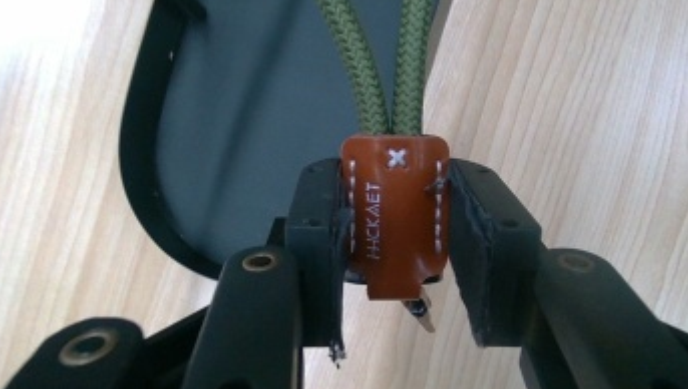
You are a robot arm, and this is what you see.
1. Not the pixel distance, the real one: how far is point (540, 29) from point (91, 51)?
A) 2.8 cm
B) 6.0 cm
C) 28.1 cm
D) 13.0 cm
C)
2. Judging from the image, how far is point (364, 207) from point (275, 79)?
A) 10.2 cm
B) 19.2 cm
B)
3. Compute the depth of point (538, 371) in camera coordinates.
A) 7.3 cm
B) 13.2 cm
C) 42.9 cm
D) 23.8 cm
A)
